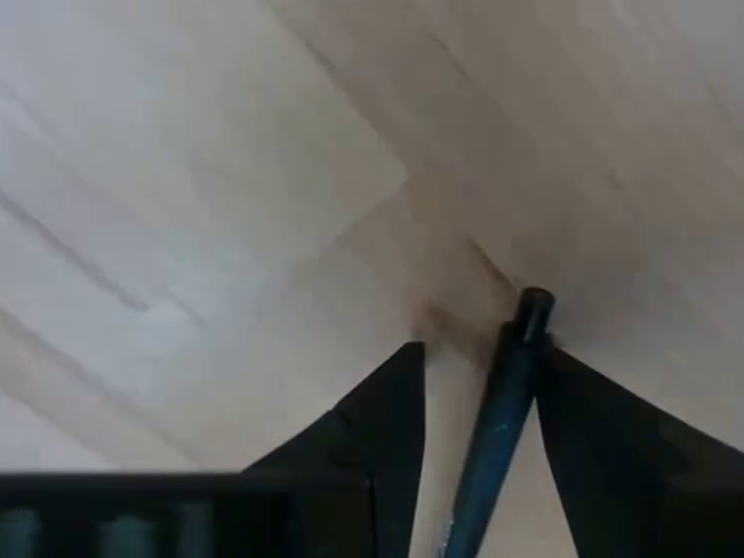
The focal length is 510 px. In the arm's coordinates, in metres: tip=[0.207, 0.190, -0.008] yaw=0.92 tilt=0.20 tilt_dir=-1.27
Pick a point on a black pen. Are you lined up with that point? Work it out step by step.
Black pen: pixel (502, 406)
Spot straight below the gripper: (486, 351)
Gap right in the image ≈ 0.005 m
Gap up in the image ≈ -0.013 m
Image right, in the arm's axes = (cos(yaw), sin(yaw)) = (cos(0.92), sin(0.92)) = (0.606, 0.796)
Image up, in the arm's axes = (-sin(yaw), cos(yaw)) = (-0.796, 0.606)
Move = gap right × image right + gap up × image up = 0.005 × (0.606, 0.796) + (-0.013) × (-0.796, 0.606) = (0.013, -0.004) m
Target = tip + move = (0.207, 0.190) + (0.013, -0.004) = (0.220, 0.186) m
Distance to move = √(0.013² + (-0.004)²) = 0.014 m
Lined up (within 0.02 m)? 0.014 < 0.02, so yes
